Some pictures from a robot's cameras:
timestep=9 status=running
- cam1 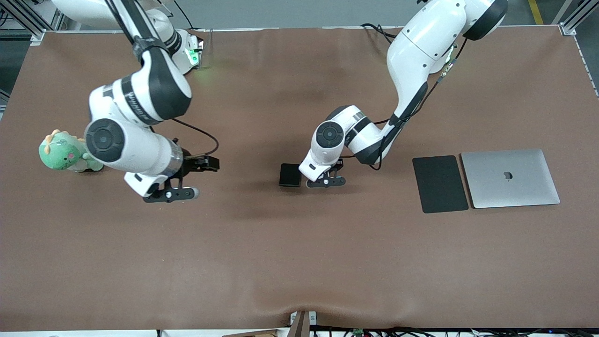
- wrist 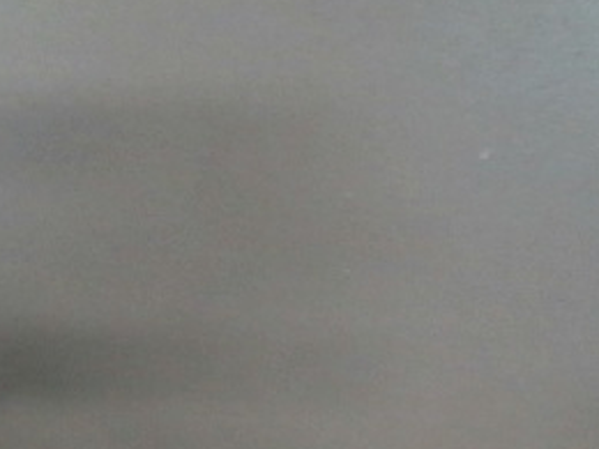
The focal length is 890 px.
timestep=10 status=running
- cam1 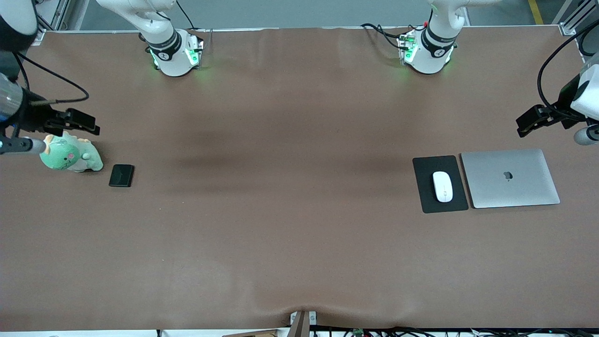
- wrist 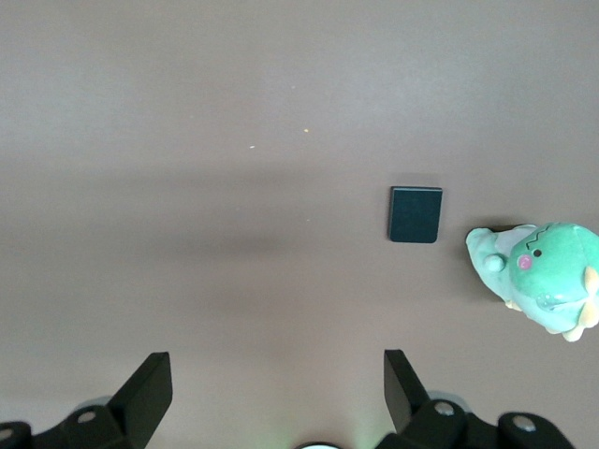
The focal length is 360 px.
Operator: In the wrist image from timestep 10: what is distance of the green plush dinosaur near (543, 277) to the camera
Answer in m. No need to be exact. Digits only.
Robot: 0.39
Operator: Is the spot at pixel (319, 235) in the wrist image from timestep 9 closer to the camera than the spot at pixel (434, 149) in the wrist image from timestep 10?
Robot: yes
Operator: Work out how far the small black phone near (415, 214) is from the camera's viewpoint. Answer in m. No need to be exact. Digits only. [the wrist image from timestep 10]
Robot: 0.54
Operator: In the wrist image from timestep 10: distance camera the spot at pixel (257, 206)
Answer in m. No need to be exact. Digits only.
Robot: 0.56
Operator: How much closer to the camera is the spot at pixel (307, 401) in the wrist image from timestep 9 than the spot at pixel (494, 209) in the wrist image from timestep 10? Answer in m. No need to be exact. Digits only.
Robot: 0.14
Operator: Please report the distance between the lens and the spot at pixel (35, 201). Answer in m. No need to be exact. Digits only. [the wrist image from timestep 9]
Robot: 0.39
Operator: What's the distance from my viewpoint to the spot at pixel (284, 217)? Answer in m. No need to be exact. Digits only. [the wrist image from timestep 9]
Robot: 0.38
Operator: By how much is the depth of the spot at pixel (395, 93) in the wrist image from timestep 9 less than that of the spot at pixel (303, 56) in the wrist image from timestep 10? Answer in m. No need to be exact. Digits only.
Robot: 0.12
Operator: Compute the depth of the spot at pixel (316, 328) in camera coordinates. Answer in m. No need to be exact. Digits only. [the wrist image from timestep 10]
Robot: 0.61
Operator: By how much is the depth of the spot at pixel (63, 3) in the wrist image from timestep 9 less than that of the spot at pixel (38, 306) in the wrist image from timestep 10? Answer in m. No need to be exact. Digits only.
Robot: 0.26
